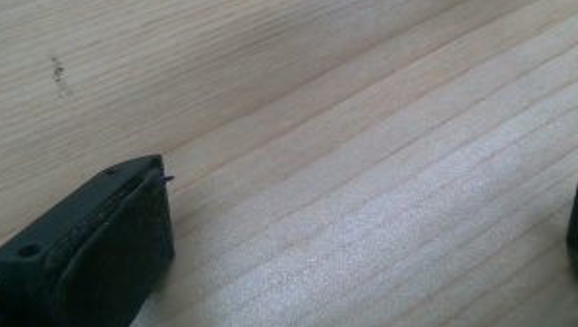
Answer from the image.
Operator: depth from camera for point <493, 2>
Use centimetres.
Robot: 12.4 cm.
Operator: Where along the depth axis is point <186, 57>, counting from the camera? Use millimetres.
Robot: 125 mm.
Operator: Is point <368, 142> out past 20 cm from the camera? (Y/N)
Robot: N.
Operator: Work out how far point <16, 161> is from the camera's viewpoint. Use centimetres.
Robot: 11.5 cm.
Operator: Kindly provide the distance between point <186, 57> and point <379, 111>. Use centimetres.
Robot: 5.9 cm.
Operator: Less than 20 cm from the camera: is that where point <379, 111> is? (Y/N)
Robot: Y.
